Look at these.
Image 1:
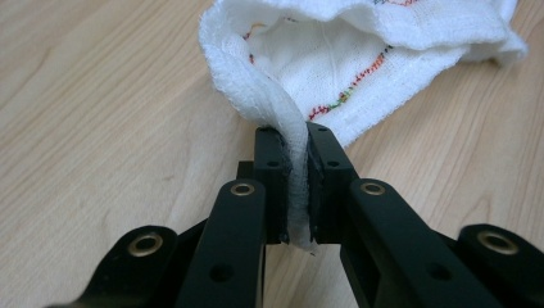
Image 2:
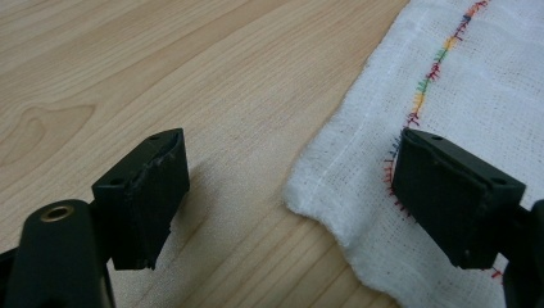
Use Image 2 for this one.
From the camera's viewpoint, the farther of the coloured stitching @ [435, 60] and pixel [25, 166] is the coloured stitching @ [435, 60].
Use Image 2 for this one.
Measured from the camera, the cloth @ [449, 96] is 0.121 m away.
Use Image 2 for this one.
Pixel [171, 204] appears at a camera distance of 0.080 m.
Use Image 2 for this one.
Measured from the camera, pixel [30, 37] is 0.131 m away.
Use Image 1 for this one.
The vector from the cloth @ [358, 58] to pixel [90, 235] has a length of 0.135 m.
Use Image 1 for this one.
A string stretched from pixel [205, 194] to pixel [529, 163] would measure 0.151 m.
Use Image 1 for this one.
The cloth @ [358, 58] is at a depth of 0.122 m.
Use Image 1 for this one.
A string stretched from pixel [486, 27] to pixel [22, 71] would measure 0.232 m.
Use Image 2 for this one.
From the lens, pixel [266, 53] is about 0.130 m away.
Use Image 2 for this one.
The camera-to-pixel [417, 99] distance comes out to 0.120 m.
